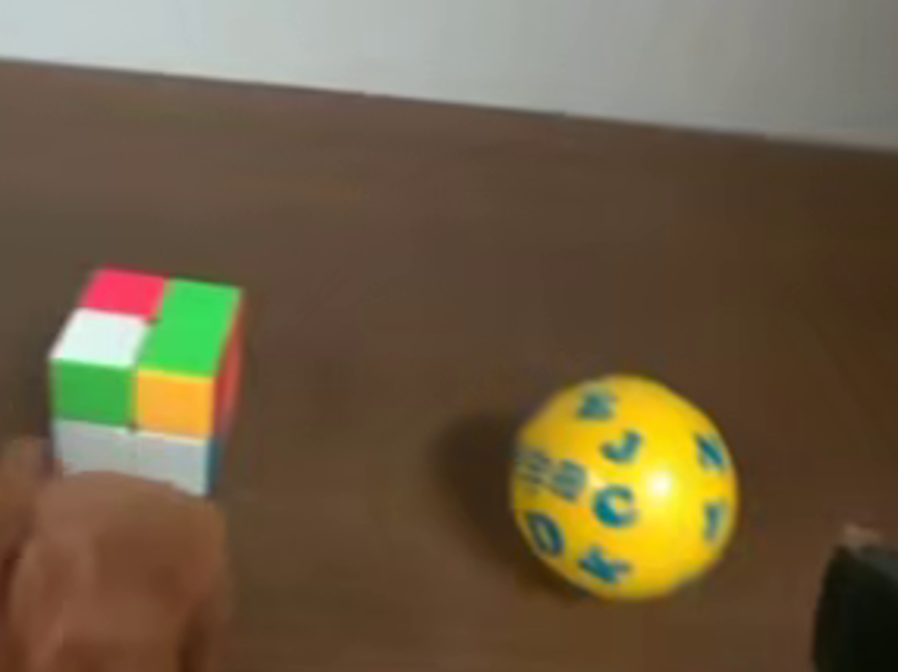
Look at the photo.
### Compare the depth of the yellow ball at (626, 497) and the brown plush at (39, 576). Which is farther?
yellow ball

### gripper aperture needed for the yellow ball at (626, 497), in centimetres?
6

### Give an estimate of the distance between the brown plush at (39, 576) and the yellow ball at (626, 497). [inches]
6

